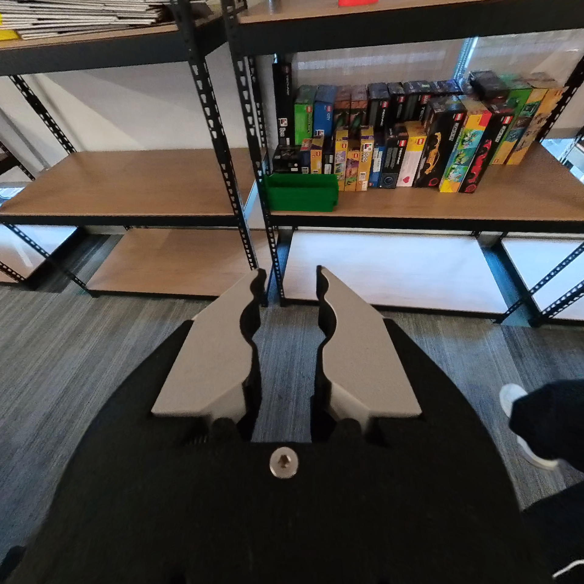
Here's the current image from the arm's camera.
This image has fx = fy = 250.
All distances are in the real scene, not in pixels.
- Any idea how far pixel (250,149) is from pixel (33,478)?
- 162.4 cm.
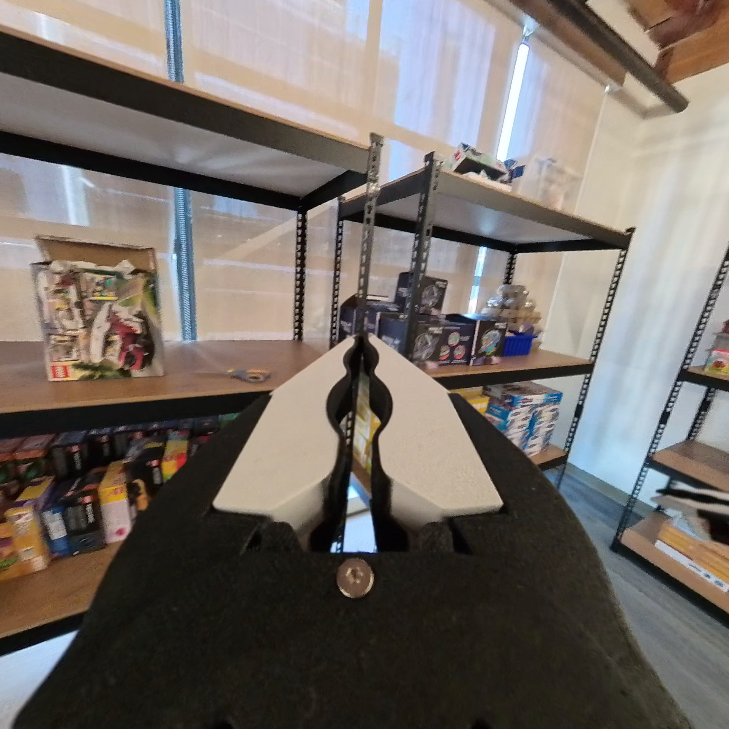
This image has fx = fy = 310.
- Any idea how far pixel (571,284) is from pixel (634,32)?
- 149.7 cm.
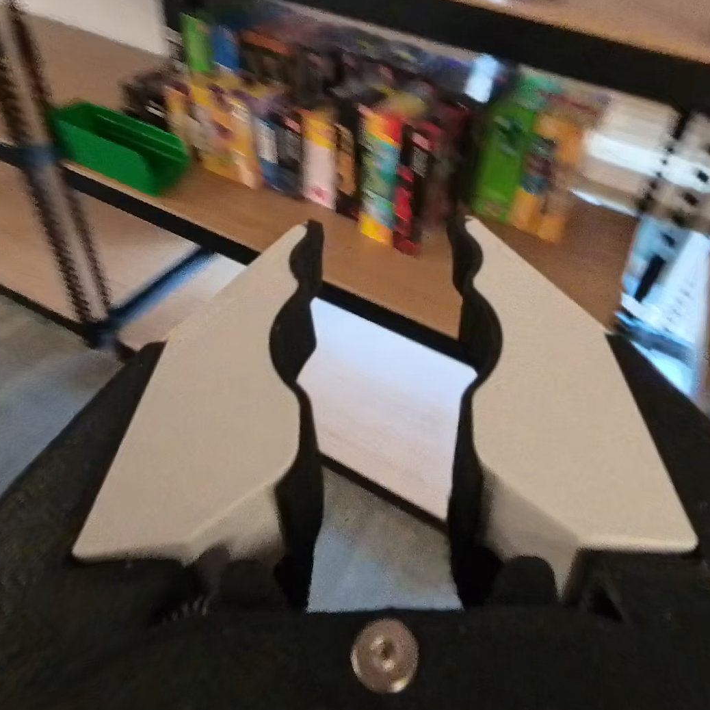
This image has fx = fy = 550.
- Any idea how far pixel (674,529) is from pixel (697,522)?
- 0.3 cm.
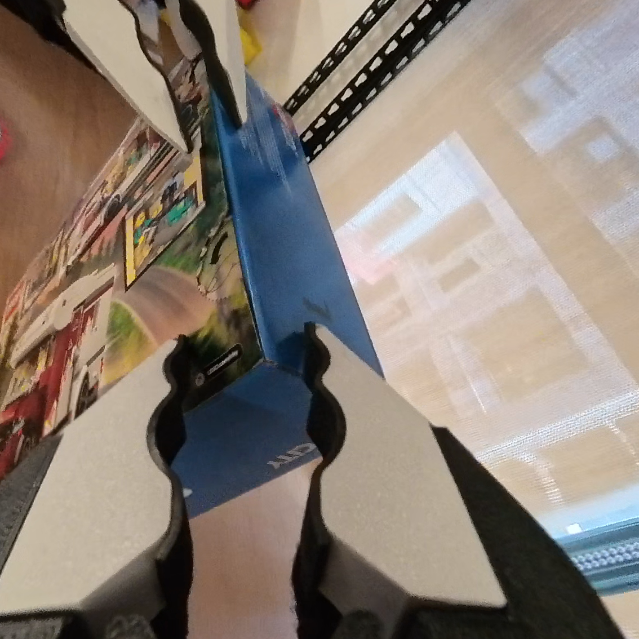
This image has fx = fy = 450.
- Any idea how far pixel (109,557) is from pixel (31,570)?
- 1.1 cm.
